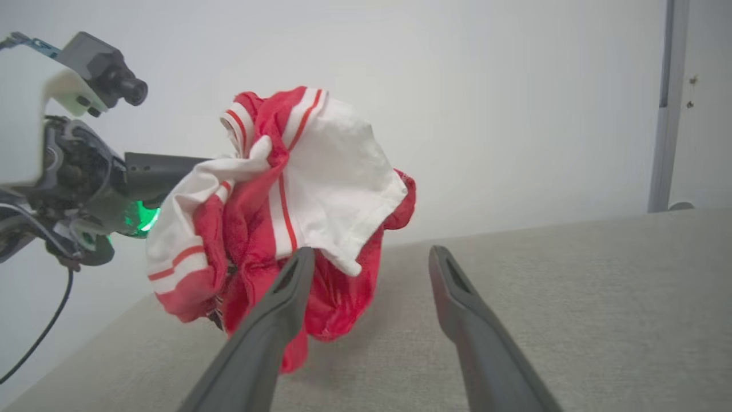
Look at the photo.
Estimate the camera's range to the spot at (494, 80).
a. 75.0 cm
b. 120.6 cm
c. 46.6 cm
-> c
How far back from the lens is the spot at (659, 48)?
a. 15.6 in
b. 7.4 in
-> a
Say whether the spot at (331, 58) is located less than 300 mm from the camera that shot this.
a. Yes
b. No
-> b
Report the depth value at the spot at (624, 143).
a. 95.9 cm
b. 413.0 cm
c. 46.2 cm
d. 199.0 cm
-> c
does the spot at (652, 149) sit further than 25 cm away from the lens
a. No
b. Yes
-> b
